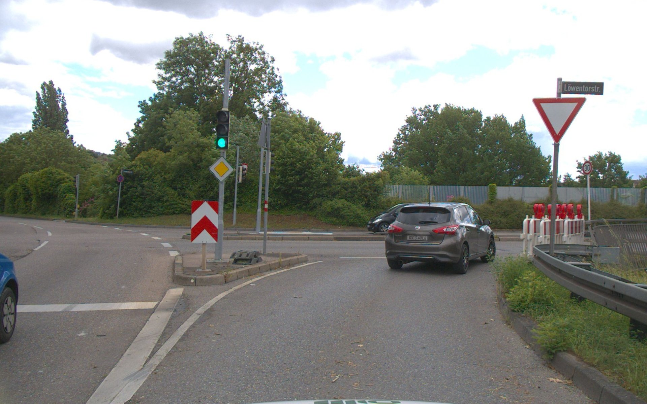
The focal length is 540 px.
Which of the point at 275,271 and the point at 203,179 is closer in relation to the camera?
the point at 275,271

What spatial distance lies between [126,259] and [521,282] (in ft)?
31.2

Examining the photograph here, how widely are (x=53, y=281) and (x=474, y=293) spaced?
768 centimetres

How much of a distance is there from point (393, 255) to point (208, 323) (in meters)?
5.75

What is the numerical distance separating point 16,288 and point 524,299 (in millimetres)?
6040

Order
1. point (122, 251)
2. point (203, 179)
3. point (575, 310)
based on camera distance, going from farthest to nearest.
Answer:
1. point (203, 179)
2. point (122, 251)
3. point (575, 310)

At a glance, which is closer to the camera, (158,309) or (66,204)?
(158,309)

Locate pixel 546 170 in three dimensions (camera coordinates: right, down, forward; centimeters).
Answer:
(2149, -269, 5375)

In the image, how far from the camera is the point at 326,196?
3251 cm

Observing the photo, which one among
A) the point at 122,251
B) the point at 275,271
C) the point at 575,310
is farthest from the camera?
the point at 122,251

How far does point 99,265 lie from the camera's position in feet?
40.4

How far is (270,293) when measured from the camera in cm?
901

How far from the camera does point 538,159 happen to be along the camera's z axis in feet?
179

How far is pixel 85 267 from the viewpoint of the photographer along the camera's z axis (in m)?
12.0

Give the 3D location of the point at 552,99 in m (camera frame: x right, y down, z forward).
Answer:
(3.61, -1.53, 8.77)

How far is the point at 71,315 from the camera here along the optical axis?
23.3 feet

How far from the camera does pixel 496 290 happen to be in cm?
982

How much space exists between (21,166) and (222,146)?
38168 mm

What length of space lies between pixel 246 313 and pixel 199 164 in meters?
26.8

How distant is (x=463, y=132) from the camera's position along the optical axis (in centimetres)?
5387

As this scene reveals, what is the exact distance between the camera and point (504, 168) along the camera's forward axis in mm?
52260

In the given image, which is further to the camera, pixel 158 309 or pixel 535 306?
pixel 158 309

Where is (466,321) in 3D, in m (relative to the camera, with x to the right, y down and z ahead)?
(1.83, 1.54, 7.19)
